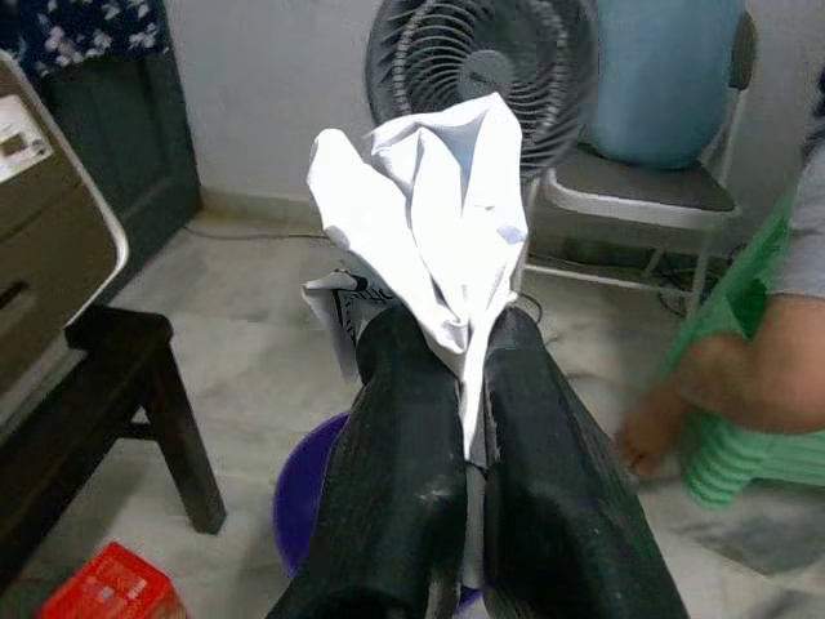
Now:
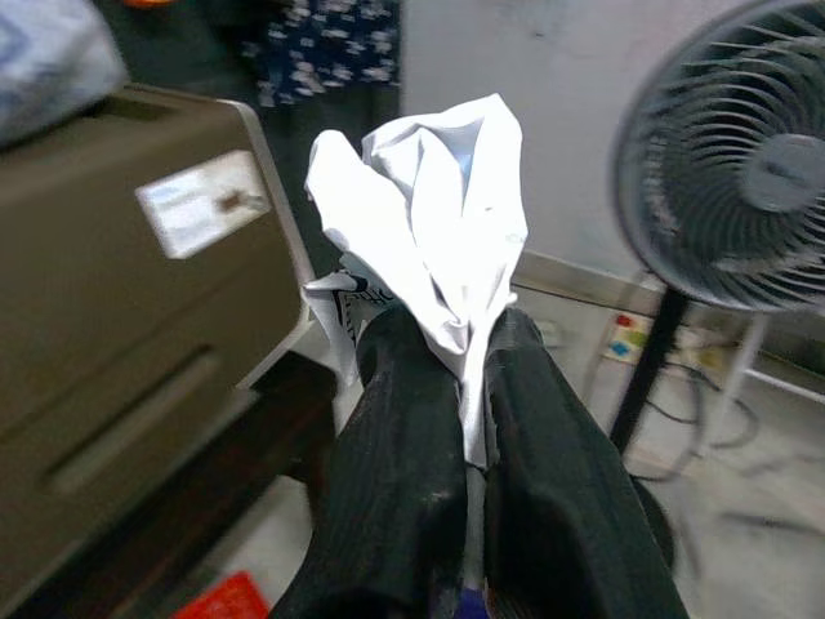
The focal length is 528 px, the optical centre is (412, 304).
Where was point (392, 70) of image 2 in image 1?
[156, 34]
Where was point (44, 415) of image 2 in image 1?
out of view
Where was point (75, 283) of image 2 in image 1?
out of view
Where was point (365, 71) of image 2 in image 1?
[131, 37]
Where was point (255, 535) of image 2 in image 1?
[116, 516]
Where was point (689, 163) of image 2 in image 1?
[421, 80]
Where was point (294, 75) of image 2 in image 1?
[48, 42]
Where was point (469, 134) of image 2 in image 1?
on the gripper
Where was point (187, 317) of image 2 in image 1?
out of view
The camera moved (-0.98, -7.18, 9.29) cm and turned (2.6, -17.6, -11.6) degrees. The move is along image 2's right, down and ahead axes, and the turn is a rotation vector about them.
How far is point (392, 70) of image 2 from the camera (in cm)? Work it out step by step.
In image 1: (156, 34)
Lens distortion: small
Without the rotation = (156, 34) rotated by (-2.6, 17.6, 11.6) degrees = (387, 57)
Parallax in y = 57 - 70 = -13 px
Pixels from centre = 57 - 304 = -247 px
Depth = (focal length * move down - pixels from centre * move ahead) / parallax = (528 * (-7.18) - (-247) * 9.29) / (-13) = (-3791.04 - (-2294.63)) / (-13) = -1496.41 / (-13) = 115.1 cm
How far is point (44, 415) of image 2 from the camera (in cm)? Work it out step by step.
In image 1: out of view, so can't triangulate
Estimated depth: about 28.3 cm
